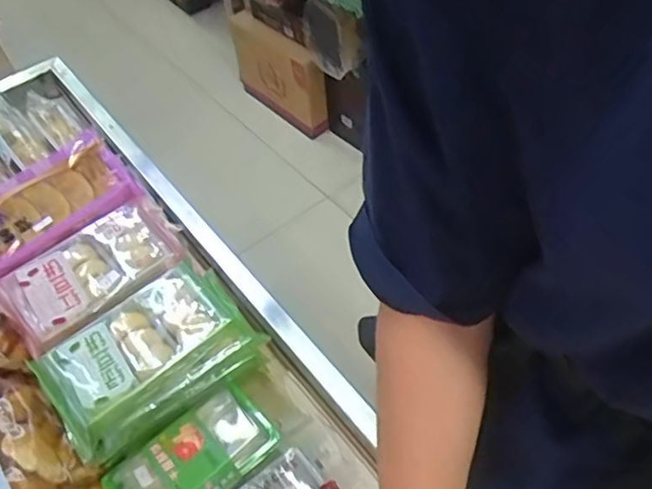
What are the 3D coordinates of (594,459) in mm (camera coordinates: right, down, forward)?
(171, 137, 390)

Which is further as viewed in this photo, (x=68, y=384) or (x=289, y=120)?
(x=289, y=120)

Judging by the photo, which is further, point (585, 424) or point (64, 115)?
point (64, 115)

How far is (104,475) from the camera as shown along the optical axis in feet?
1.96

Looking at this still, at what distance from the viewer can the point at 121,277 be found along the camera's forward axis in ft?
2.00

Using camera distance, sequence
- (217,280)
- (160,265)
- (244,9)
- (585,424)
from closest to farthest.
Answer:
(585,424) → (160,265) → (217,280) → (244,9)

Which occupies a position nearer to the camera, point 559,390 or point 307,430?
point 559,390

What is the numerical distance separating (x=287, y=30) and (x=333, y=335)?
985 mm

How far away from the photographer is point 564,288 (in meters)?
0.30

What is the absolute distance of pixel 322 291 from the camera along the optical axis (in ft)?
5.93

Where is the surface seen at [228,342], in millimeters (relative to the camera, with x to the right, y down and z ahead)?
(-96, 97, 598)

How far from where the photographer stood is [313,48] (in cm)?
178.0

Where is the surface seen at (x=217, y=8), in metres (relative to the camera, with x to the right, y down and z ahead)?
(-0.491, -1.067, 2.742)

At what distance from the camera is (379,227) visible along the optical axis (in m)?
0.40

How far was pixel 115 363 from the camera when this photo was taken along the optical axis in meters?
0.55

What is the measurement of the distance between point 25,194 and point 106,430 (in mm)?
291

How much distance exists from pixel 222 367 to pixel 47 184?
0.29m

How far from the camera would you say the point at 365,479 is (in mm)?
630

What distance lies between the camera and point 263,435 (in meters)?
0.61

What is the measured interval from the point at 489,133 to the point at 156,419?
45.6 cm

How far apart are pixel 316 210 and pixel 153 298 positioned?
124.8 centimetres

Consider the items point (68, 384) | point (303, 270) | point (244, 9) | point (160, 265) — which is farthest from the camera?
point (244, 9)

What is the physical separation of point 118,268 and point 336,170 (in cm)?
158.1
